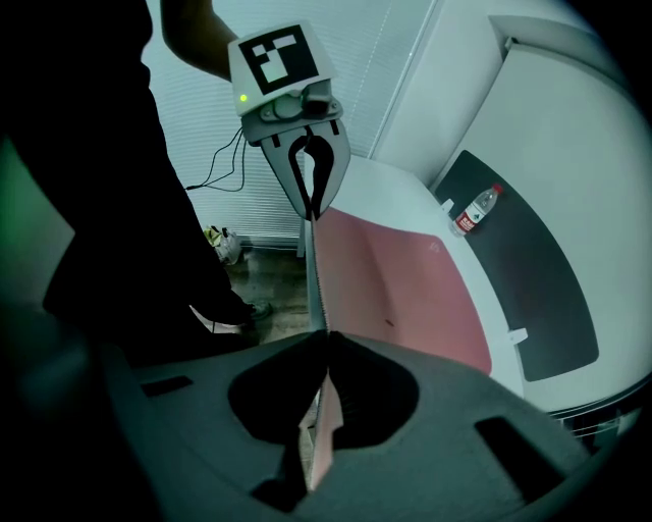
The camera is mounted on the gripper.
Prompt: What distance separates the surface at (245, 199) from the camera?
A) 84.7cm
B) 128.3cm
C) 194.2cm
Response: A) 84.7cm

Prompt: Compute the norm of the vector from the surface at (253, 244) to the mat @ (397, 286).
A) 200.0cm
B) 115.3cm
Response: B) 115.3cm

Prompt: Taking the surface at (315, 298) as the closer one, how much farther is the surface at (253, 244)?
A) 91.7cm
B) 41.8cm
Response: A) 91.7cm

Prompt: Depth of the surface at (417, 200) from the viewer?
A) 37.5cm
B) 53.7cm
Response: B) 53.7cm

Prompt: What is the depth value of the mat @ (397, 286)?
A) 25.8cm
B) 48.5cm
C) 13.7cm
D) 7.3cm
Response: A) 25.8cm

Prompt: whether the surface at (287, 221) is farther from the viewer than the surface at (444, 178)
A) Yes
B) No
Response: A) Yes

